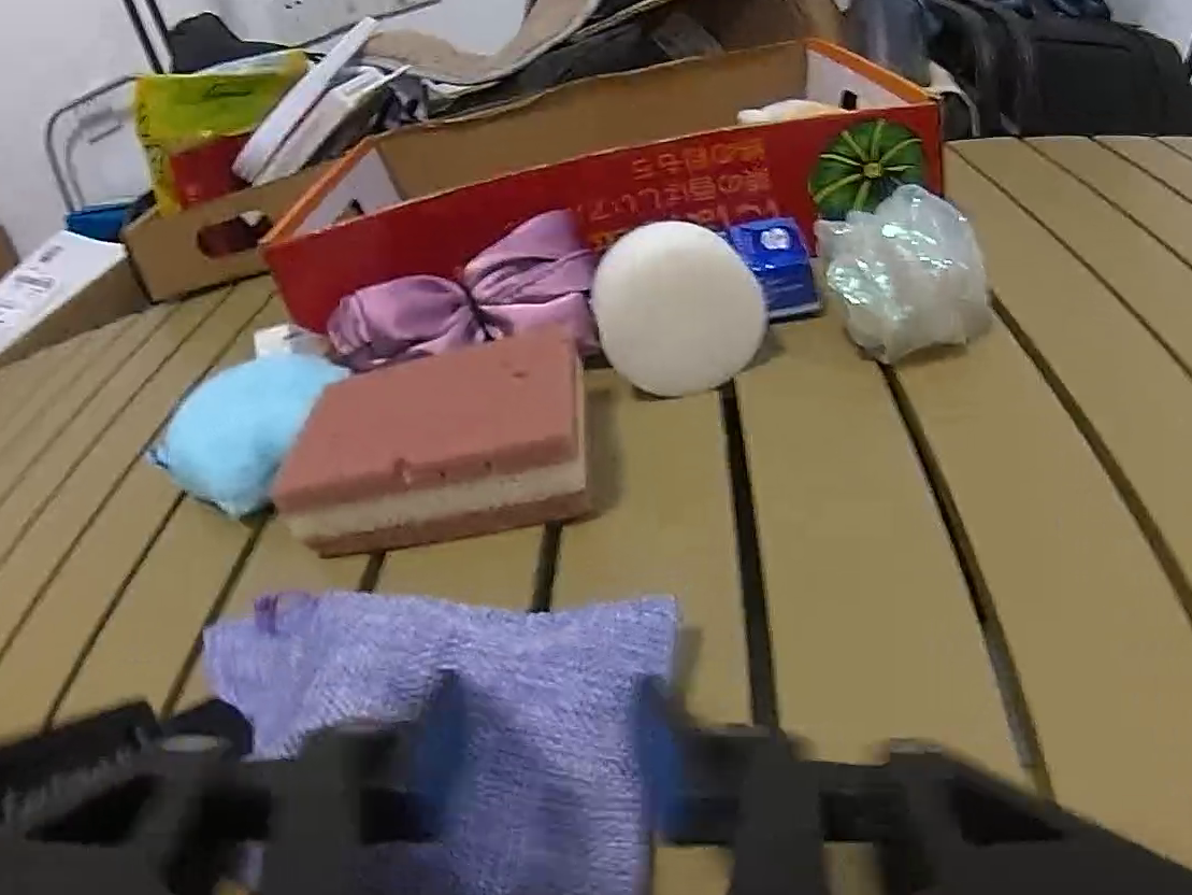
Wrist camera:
Question: Compared to the pink sponge at (471, 440), is the white round sponge at (680, 309) more to the left or to the right in this photo?
A) right
B) left
Answer: A

Question: To get to the red box at (375, 222), what vertical direction in the photo does the pink sponge at (471, 440) need to move in?
A) up
B) down
Answer: A

Question: In the picture, would the white round sponge at (680, 309) be moved right or left to get to the red box at (375, 222)?
A) right
B) left
Answer: B

Question: Is the white round sponge at (680, 309) too wide for a 3.6 centimetres grip?
A) No
B) Yes
Answer: B

